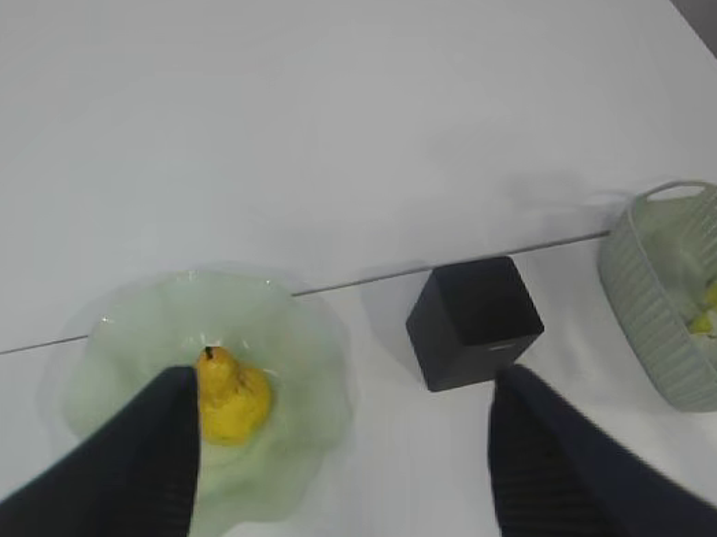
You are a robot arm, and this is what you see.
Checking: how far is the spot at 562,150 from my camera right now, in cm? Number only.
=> 80.5
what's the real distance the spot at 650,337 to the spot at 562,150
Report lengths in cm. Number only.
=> 26.2
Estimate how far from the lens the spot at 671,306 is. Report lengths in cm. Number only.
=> 60.1
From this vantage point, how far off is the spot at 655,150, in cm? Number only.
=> 83.0
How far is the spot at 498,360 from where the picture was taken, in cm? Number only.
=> 58.3
